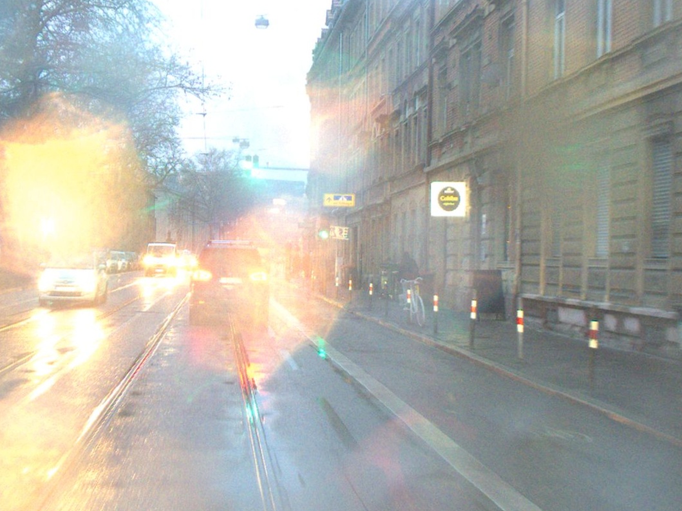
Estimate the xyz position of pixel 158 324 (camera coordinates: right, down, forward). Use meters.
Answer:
(-3.98, 1.43, 22.41)

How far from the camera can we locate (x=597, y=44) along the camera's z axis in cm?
2045

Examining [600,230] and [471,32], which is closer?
[600,230]

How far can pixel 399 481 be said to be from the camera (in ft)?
24.1

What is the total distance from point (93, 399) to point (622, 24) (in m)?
12.8

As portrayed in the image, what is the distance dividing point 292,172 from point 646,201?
1118 inches

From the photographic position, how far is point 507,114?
26726mm

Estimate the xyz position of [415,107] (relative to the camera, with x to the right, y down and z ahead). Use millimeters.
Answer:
(2729, -5188, 38705)

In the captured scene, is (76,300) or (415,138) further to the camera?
(415,138)

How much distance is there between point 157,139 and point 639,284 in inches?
1881

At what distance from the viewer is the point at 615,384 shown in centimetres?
1328

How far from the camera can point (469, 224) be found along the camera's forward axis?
29991 millimetres

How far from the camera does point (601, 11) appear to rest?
804 inches

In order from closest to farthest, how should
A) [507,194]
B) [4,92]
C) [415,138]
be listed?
[507,194], [4,92], [415,138]

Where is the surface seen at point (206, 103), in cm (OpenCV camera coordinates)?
(-571, -618, 4386)

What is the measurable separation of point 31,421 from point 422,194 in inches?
1120

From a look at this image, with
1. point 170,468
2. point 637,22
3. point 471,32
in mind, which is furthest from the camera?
point 471,32

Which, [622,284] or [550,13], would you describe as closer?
[622,284]

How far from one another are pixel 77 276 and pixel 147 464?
2154cm

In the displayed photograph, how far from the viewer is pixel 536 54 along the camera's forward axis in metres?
24.0

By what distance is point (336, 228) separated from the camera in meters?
51.1

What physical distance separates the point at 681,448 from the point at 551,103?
46.6 ft

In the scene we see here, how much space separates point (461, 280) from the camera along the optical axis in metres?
31.6
